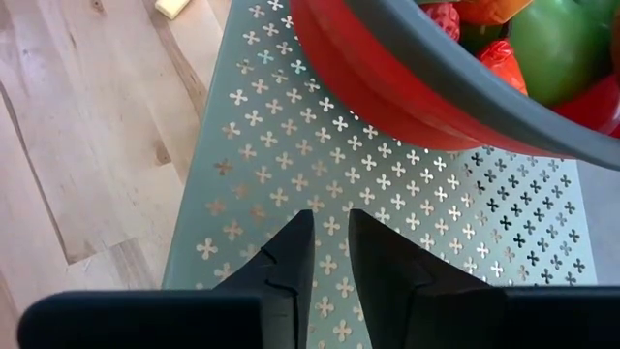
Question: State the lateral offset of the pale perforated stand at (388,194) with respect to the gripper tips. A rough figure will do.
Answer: 3 cm to the right

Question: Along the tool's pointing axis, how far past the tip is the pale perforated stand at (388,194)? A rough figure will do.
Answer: 4 cm

